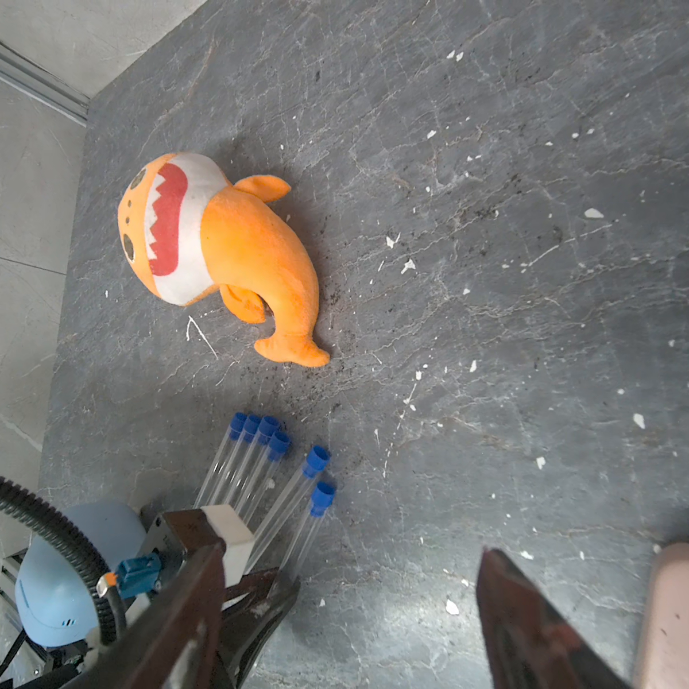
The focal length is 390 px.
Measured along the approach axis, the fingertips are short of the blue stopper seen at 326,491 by 5.6 in.
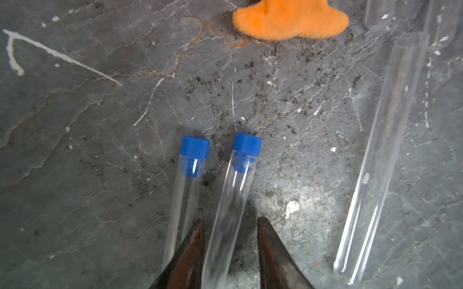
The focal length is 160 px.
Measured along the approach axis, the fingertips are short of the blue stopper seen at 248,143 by 0.8 in.
